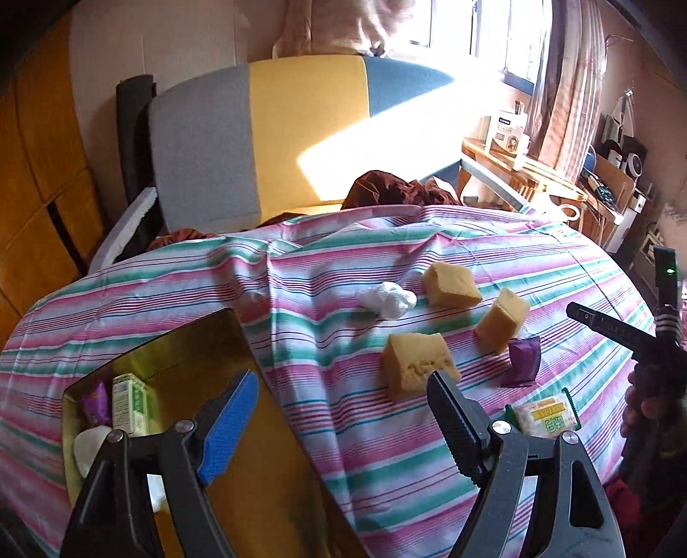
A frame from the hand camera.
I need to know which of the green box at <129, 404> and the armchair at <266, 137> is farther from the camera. The armchair
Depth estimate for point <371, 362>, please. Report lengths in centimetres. 26.8 centimetres
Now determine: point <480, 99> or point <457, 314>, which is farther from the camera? Point <480, 99>
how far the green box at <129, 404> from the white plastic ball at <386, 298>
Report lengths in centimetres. 30.7 centimetres
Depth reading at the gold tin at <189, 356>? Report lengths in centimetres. 26.6 centimetres
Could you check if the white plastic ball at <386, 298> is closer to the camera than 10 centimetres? No
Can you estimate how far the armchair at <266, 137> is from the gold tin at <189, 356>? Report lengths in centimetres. 72.1 centimetres
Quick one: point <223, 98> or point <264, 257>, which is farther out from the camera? Point <223, 98>
